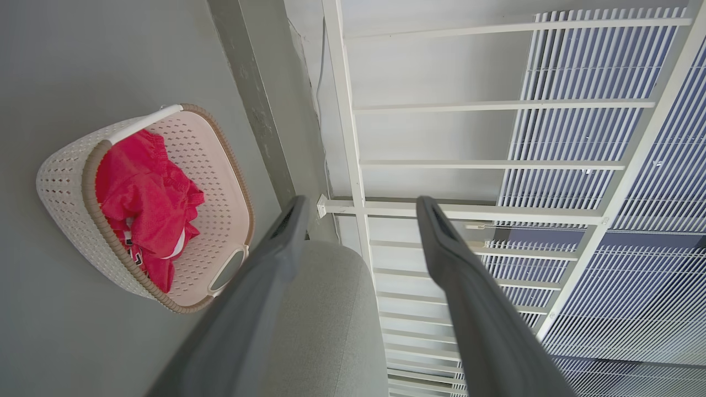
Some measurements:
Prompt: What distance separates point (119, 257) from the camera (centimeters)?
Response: Depth: 29.3 centimeters.

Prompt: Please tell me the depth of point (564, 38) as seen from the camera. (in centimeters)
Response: Its depth is about 64.0 centimeters.

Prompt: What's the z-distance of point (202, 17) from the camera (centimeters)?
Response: Maybe 55.4 centimeters.

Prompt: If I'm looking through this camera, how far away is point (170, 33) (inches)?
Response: That's 19.1 inches.

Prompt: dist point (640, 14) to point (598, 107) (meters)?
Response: Estimated: 0.224 meters.

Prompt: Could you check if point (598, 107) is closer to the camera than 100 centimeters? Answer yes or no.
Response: Yes.

